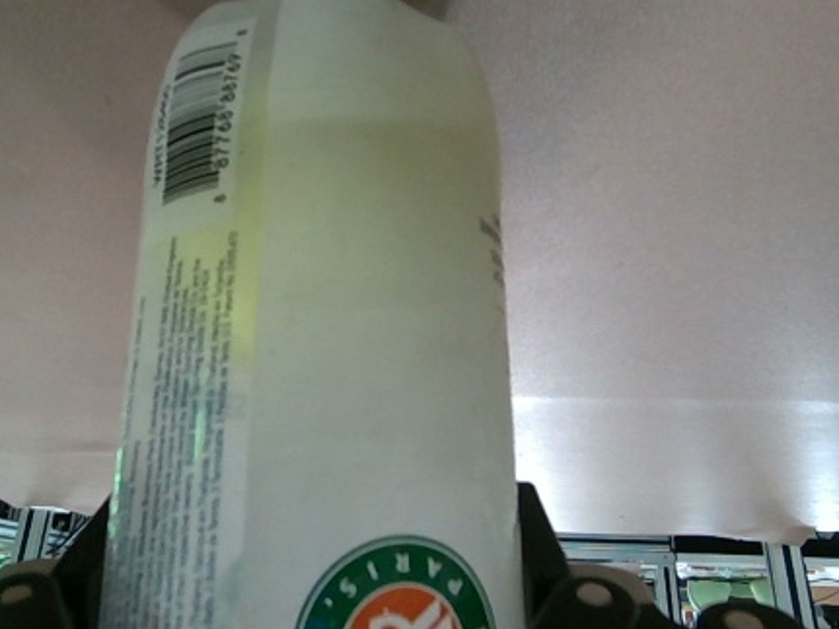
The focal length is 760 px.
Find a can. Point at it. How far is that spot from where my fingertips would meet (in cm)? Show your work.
Where the fingertips would meet: pixel (326, 537), depth ≈ 16.4 cm
Can: pixel (320, 380), depth ≈ 11.2 cm
Forward = object depth - fingertip depth = 11.2 - 16.4 = -5.2 cm
Right of the fingertips ≈ 0.2 cm
Down from the fingertips ≈ -4.3 cm
Distance = √(forward² + right² + down²) = √((-5.2)² + 0.2² + (-4.3)²) = 6.8 cm
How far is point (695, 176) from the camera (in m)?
0.243
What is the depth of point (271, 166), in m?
0.122
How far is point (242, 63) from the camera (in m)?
0.132
